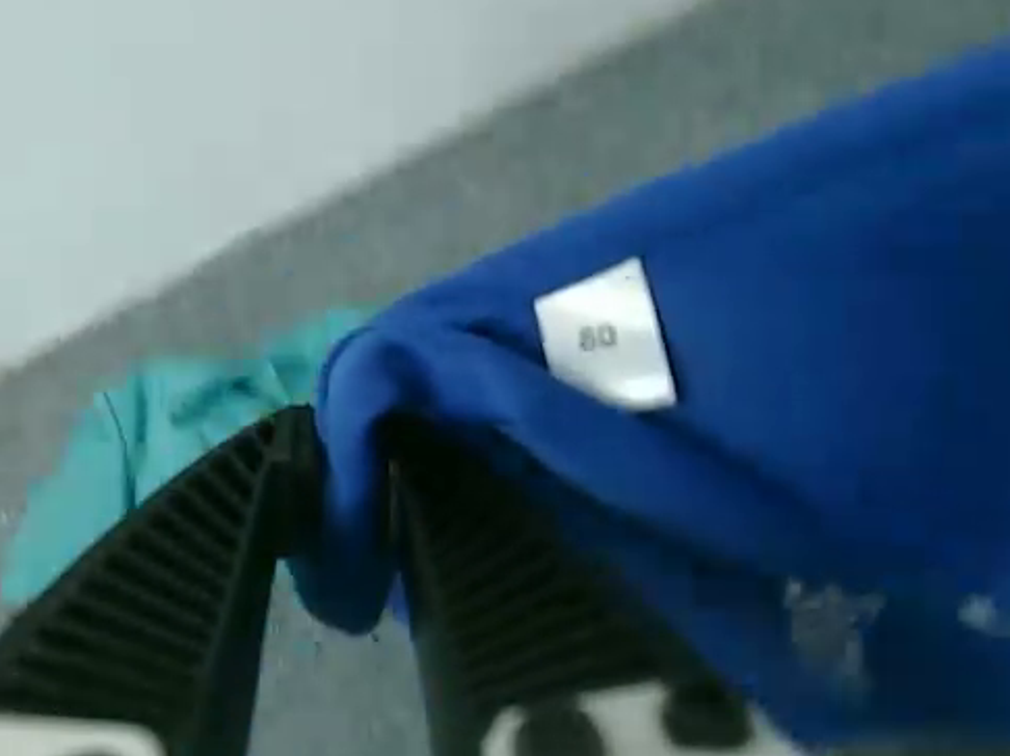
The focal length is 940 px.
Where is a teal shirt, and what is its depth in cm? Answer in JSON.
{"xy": [175, 424], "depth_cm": 43.9}
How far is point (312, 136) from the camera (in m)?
0.559
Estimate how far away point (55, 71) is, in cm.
49.2
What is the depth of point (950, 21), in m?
0.484
